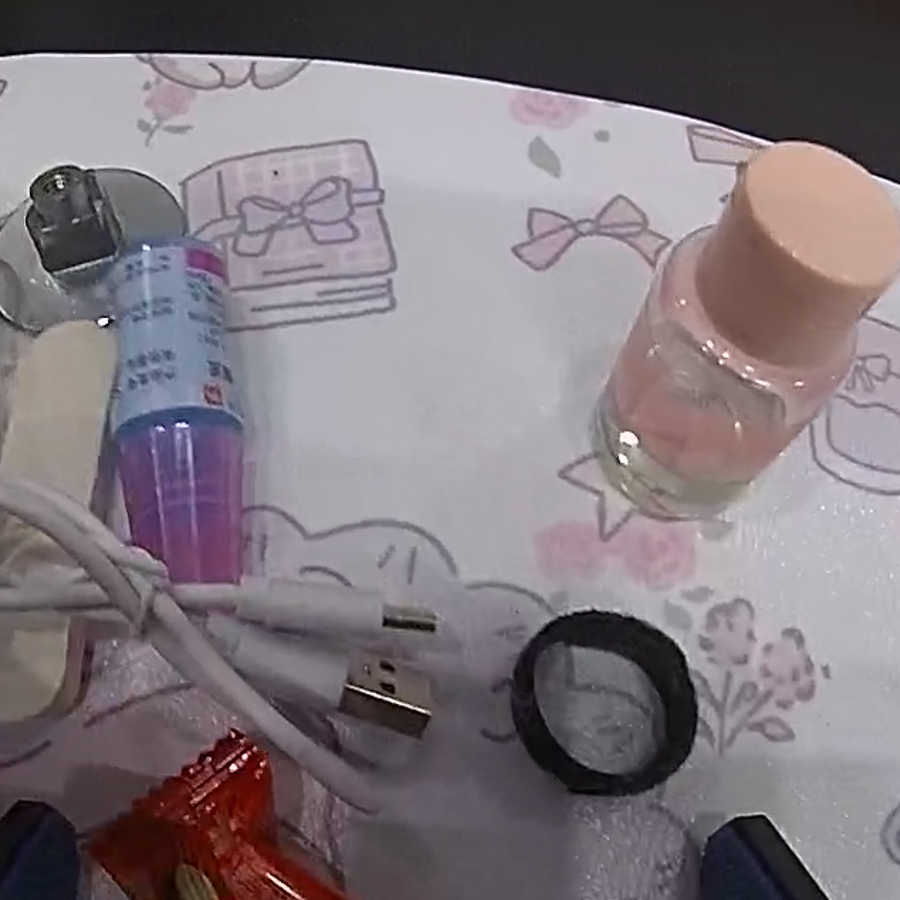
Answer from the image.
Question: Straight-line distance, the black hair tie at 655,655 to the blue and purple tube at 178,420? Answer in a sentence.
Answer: The black hair tie at 655,655 and the blue and purple tube at 178,420 sit about 74 mm from each other.

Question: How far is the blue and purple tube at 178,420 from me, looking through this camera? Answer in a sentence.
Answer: From the viewpoint of this photo, the blue and purple tube at 178,420 is 117 mm away.

